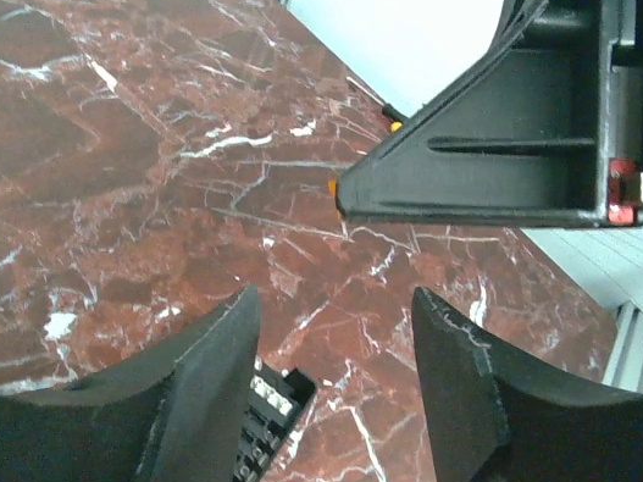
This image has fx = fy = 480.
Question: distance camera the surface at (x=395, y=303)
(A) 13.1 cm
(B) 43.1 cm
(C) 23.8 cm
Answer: (B) 43.1 cm

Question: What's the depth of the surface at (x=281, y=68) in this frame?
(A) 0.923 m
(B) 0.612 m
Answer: (B) 0.612 m

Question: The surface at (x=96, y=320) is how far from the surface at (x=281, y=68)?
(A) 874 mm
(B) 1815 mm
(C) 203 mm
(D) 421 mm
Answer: (D) 421 mm

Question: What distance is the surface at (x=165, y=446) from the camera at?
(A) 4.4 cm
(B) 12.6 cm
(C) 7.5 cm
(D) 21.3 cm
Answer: (C) 7.5 cm

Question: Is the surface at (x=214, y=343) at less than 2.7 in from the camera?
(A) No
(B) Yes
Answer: (A) No

